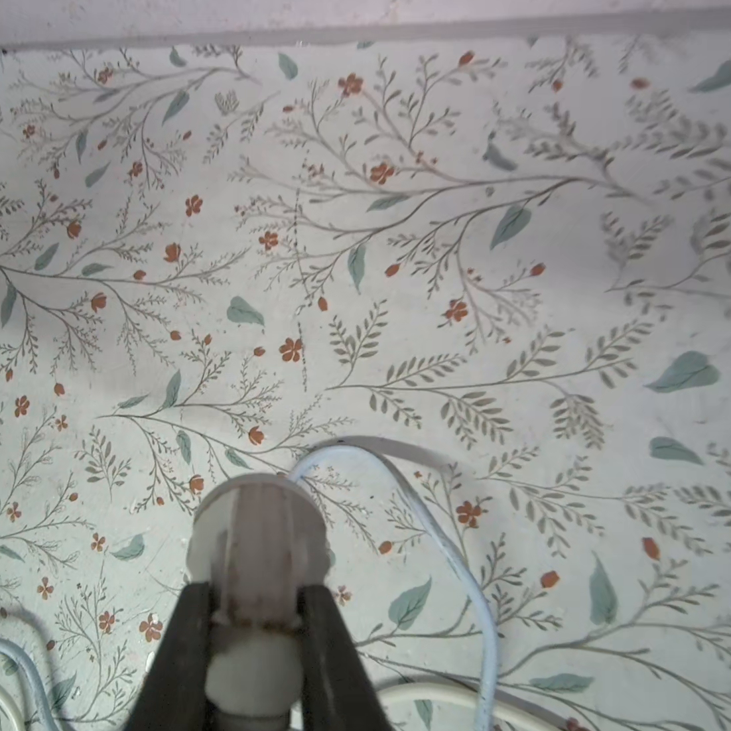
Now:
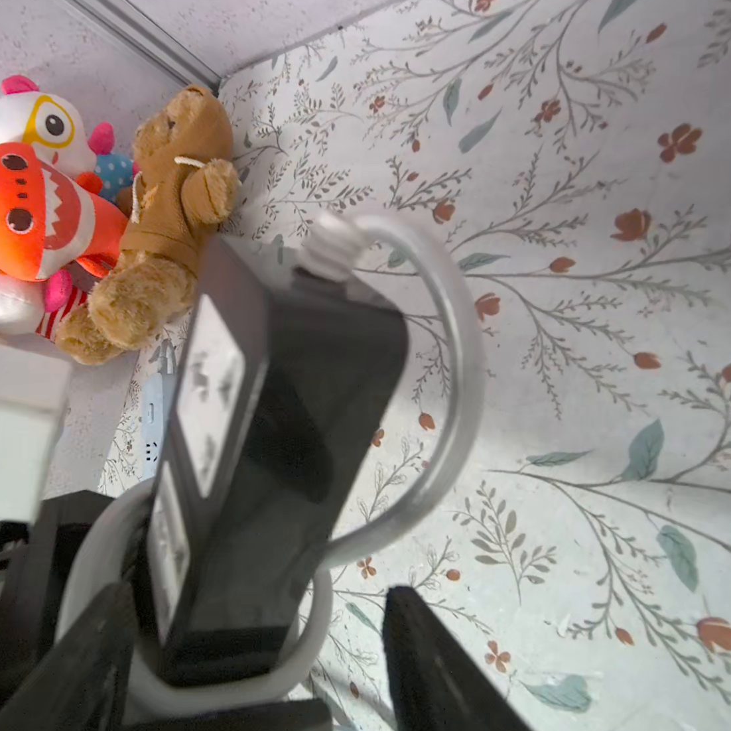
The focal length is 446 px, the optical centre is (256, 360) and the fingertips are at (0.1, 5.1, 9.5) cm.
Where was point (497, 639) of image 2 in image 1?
[98, 531]
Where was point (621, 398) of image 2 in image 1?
[164, 359]
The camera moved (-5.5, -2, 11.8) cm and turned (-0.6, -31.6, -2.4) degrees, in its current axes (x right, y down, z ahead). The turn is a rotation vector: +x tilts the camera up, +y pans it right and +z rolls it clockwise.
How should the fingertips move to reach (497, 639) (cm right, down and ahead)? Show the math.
Match in image 1: (98, 531)
Lens distortion: small
With the camera's turn undone = (98, 531) rotated by (0.6, 31.6, 2.4) degrees = (345, 518)
Parallax in x = 345 - 497 = -152 px
Pixels from centre = 345 - 256 = 89 px
Depth = (focal length * move right - pixels from centre * move ahead) / parallax = (446 * (-5.5) - 89 * 11.8) / (-152) = (-2453 - 1050.2) / (-152) = -3503.2 / (-152) = 23.0 cm
Right of the camera ~ 12.4 cm
Down from the camera ~ 13.5 cm
From the fingertips = (right, down, depth) - fingertips = (12.4, 13.5, 23.0) - (0.1, 5.1, 9.5) = (12.3, 8.4, 13.5) cm
Between the fingers? no
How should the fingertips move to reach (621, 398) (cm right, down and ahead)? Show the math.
Match in image 1: (164, 359)
Lens distortion: small
With the camera's turn undone = (164, 359) rotated by (0.6, 31.6, 2.4) degrees = (418, 355)
Parallax in x = 418 - 621 = -203 px
Pixels from centre = 418 - 256 = 162 px
Depth = (focal length * move right - pixels from centre * move ahead) / parallax = (446 * (-5.5) - 162 * 11.8) / (-203) = (-2453 - 1911.6) / (-203) = -4364.6 / (-203) = 21.5 cm
Right of the camera = (x - centre x) * depth / focal length = (621 - 256) * 21.5 / 446 = 17.6 cm
Down from the camera = (y - centre y) * depth / focal length = (398 - 360) * 21.5 / 446 = 1.8 cm
From the fingertips = (right, down, depth) - fingertips = (17.6, 1.8, 21.5) - (0.1, 5.1, 9.5) = (17.5, -3.3, 12.0) cm
Between the fingers? no
